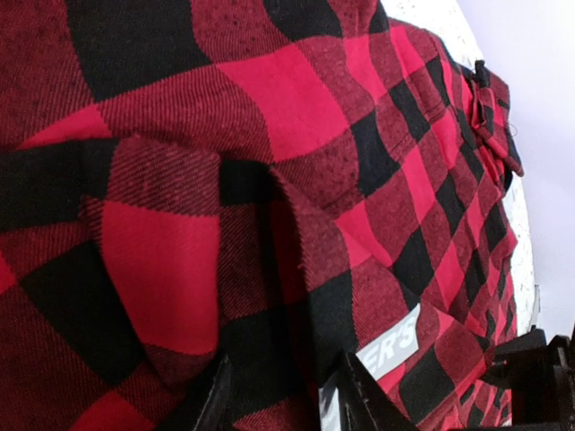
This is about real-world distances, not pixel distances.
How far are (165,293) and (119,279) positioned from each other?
0.013 meters

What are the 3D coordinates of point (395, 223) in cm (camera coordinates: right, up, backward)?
(5.9, -0.6, -15.7)

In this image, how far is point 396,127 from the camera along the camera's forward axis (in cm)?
16.7

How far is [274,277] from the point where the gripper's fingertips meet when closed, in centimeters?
3.1

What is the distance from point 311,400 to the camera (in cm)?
9.7

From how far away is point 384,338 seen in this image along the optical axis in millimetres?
117

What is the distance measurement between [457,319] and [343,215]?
5.75 inches

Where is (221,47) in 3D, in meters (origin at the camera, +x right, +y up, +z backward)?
(-0.023, 0.060, -0.099)

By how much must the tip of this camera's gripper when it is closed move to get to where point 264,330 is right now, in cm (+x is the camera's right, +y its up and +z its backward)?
(-0.7, 1.2, -0.2)

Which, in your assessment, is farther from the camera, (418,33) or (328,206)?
(418,33)

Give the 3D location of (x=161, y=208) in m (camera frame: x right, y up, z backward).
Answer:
(-0.031, 0.001, -0.073)

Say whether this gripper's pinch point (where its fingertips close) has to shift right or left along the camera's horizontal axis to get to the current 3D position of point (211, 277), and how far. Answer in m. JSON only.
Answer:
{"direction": "left", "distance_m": 0.021}

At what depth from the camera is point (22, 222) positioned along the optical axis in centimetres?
6.1

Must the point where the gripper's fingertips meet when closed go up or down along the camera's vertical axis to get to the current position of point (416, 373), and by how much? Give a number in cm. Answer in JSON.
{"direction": "down", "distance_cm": 3.7}

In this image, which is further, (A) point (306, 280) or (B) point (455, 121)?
(B) point (455, 121)

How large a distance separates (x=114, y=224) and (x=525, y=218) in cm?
56.7

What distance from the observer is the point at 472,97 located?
0.883 feet

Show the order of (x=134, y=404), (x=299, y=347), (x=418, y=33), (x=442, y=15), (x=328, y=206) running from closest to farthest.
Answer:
(x=134, y=404) → (x=299, y=347) → (x=328, y=206) → (x=418, y=33) → (x=442, y=15)

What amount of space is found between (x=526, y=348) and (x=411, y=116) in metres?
0.198

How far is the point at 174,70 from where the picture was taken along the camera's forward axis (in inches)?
3.46

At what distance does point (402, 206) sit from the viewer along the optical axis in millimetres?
161

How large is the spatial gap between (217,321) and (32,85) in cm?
9.2

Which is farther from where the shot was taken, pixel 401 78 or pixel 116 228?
pixel 401 78

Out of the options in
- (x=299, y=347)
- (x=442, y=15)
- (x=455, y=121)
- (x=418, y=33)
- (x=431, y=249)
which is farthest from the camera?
(x=442, y=15)

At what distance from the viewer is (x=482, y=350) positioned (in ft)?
0.560

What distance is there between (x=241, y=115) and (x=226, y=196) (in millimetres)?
28

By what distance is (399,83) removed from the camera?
177mm
